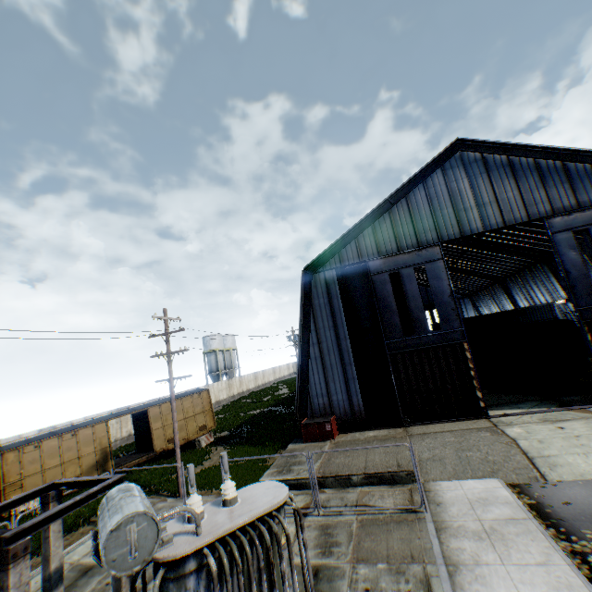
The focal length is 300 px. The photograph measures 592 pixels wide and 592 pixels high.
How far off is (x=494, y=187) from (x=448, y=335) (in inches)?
380

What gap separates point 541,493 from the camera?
10.1 metres

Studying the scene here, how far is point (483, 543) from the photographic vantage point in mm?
8008

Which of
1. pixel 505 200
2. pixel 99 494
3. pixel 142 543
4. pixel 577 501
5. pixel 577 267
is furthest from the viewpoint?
pixel 505 200

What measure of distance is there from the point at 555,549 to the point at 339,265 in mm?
15841

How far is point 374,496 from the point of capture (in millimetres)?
11422

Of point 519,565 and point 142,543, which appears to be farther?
point 519,565

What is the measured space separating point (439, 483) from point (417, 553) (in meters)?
4.15

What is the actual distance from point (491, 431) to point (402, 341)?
620cm

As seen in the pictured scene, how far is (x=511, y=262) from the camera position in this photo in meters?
36.7

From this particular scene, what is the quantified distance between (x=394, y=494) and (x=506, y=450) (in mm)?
5449

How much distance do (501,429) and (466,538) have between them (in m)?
8.21

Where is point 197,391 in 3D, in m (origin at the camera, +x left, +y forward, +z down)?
(8.32, 25.00, 8.09)

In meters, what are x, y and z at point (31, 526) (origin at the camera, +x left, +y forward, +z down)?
(4.89, 5.48, 4.27)

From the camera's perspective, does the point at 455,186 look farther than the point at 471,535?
Yes

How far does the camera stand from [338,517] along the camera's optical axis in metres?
10.4

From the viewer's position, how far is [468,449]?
517 inches

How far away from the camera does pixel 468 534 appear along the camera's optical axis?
846cm

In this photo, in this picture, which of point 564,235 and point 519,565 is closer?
point 519,565

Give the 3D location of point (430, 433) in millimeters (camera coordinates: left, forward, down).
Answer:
(-7176, 15781, 7323)

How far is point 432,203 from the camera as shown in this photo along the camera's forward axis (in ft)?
63.1

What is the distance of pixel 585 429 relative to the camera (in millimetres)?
12828

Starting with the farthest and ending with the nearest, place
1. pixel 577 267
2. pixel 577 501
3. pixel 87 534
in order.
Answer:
pixel 577 267 → pixel 87 534 → pixel 577 501
